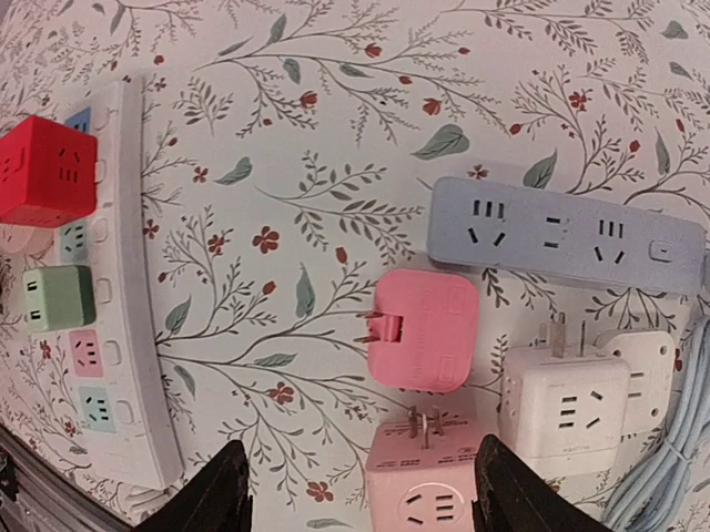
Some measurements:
(1) Would the left-right distance between the loose pink plug and the white cube at pixel x=565, y=409 start shrinking if the loose pink plug rolled toward the left of the picture? Format: JSON
Solution: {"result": "no"}
(2) Sweeping sideways from the photo's centre, which direction gets you to the edge without ever passing the blue-grey strip, right or left? Format: JSON
Solution: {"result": "left"}
(3) Suppose the white cube at pixel x=565, y=409 and the loose pink plug swapped spots. In the image, which side of the loose pink plug would the white cube at pixel x=565, y=409 then be on: left or right? Format: JSON
Solution: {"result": "left"}
(4) If the picture were flipped upside down, would the loose pink plug be above the blue-grey strip? Format: JSON
Solution: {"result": "yes"}
